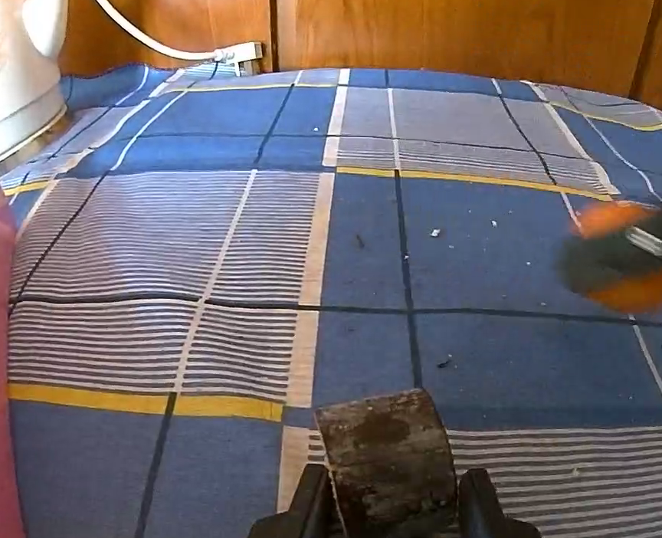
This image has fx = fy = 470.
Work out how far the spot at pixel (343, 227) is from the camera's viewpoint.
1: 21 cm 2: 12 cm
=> 1
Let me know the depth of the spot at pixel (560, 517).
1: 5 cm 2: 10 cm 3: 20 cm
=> 2
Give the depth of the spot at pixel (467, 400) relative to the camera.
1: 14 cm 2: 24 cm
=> 1
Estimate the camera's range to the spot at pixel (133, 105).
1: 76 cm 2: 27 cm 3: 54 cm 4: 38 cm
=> 4
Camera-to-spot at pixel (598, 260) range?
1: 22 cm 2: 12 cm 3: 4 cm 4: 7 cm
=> 2
